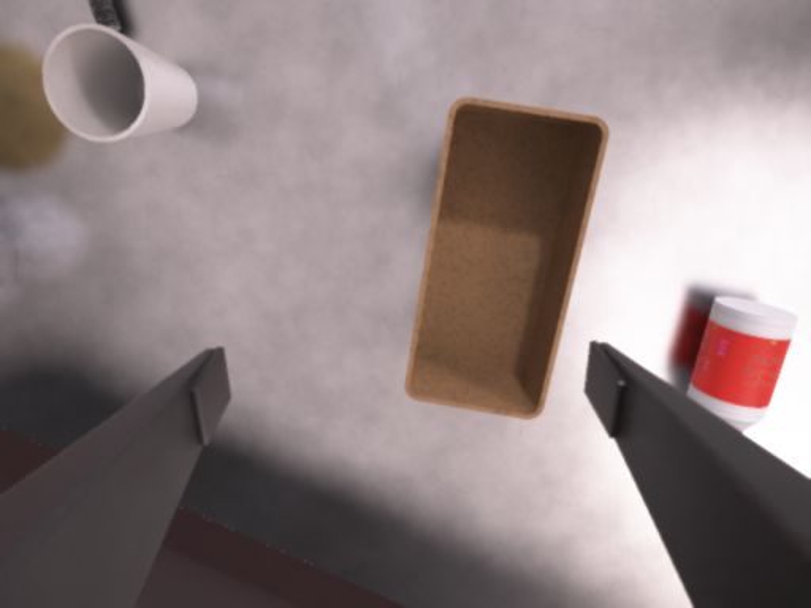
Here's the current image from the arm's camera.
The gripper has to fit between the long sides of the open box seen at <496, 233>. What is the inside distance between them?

9.3 cm

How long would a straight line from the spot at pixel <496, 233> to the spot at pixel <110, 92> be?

30.5 cm

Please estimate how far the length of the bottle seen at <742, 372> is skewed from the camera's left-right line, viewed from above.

83°

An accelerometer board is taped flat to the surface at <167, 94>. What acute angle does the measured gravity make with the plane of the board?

7°

